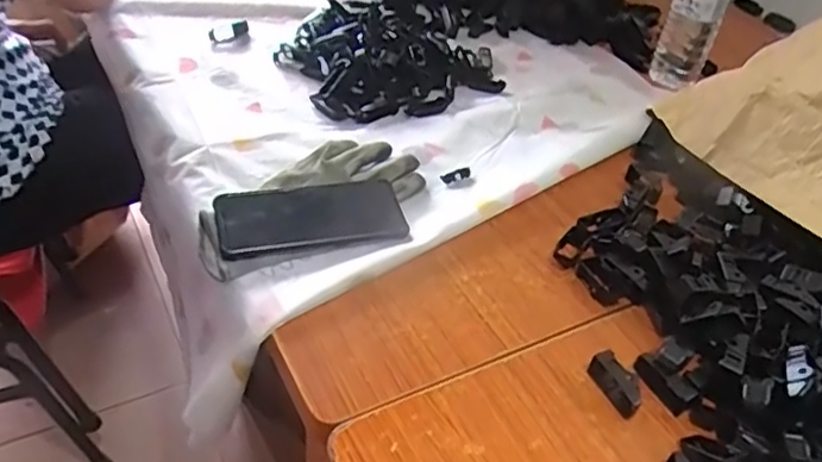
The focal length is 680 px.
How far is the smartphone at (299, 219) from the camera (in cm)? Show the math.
Edge pixels: (216, 229), (400, 204)
Actual span parallel to the image plane ≈ 16.5 cm
Span in the image = √((400 - 216)² + (229 - 204)²) = 186 px
Depth = focal length · actual span / span in the image = 680 · 16.5 / 186 = 60.3 cm
